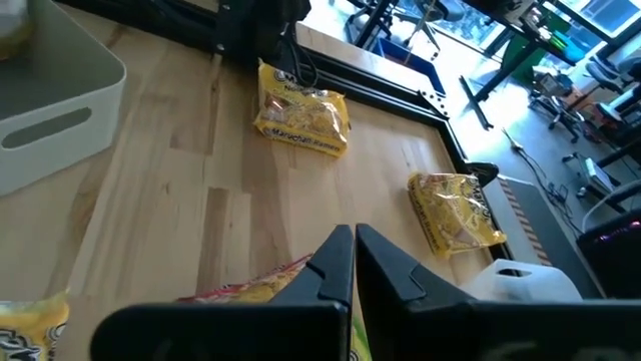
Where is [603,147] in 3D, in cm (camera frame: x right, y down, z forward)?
(329.6, -39.2, 382.5)

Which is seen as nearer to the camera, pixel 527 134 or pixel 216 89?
pixel 216 89

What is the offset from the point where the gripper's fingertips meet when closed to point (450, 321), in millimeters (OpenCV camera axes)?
(5, -1, -68)

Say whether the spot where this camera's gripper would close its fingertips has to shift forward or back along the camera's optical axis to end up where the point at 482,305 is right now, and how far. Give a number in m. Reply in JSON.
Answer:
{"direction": "back", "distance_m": 0.073}

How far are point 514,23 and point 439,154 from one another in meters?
2.122

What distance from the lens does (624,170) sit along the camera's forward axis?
3.268m

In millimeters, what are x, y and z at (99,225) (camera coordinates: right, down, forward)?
(-185, 36, 262)

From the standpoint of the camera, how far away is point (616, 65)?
3745 millimetres

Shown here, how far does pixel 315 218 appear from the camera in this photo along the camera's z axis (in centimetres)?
36.8

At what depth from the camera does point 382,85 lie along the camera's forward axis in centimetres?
59.0

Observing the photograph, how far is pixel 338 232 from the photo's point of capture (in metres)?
0.096

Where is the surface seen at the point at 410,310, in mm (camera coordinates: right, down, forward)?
(14, 22, 55)

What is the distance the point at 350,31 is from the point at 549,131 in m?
2.572

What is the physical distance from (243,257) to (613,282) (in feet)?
9.591

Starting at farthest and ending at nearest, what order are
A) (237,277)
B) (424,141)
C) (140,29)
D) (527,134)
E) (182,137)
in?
(527,134), (424,141), (140,29), (182,137), (237,277)

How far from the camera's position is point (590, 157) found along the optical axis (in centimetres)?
349.9

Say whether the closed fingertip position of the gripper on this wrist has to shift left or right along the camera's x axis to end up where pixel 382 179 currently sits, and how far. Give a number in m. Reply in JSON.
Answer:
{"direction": "right", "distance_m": 0.068}

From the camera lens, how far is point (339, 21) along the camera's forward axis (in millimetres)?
2798

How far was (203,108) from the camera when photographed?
0.384 m

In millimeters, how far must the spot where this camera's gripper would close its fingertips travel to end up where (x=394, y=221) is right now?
327

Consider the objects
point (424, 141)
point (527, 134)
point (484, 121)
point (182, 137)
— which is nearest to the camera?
point (182, 137)

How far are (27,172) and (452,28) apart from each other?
4.144 meters

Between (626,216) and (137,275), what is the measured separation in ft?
10.148

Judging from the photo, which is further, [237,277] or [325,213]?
[325,213]

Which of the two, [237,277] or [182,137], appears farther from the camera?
[182,137]

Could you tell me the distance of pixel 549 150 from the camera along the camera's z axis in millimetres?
3295

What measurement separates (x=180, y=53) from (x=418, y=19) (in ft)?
10.690
